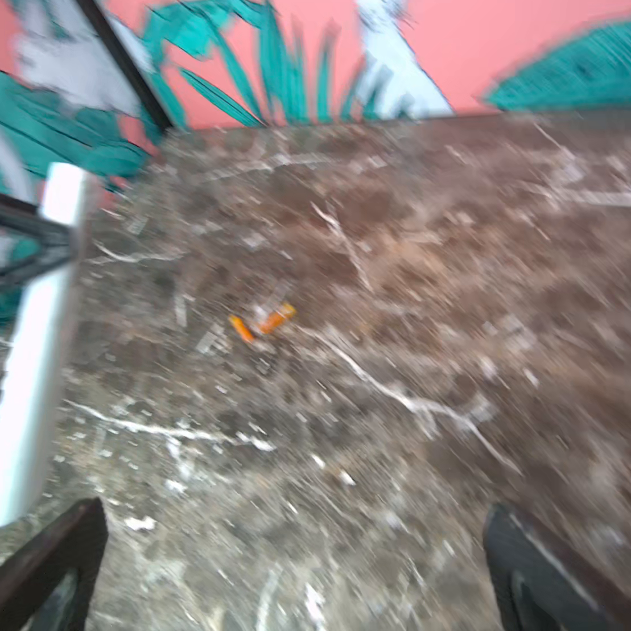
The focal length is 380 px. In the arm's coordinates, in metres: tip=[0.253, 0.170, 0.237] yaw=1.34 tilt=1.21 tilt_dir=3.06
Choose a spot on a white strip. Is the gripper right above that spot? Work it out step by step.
White strip: pixel (33, 362)
Going straight down, the gripper lands at: (412, 604)
Error right in the image ≈ -0.141 m
Error up in the image ≈ 0.081 m
Image right, in the arm's axes = (cos(yaw), sin(yaw)) = (cos(1.34), sin(1.34)) = (0.229, 0.973)
Image up, in the arm's axes = (-sin(yaw), cos(yaw)) = (-0.973, 0.229)
Move = error right · image right + error up · image up = -0.141 · (0.229, 0.973) + 0.081 · (-0.973, 0.229) = (-0.111, -0.119) m
Target = tip + move = (0.253, 0.170) + (-0.111, -0.119) = (0.142, 0.051) m
Distance to move = √((-0.111)² + (-0.119)²) = 0.163 m
Lined up (within 0.02 m)? 0.163 ≥ 0.02, so no
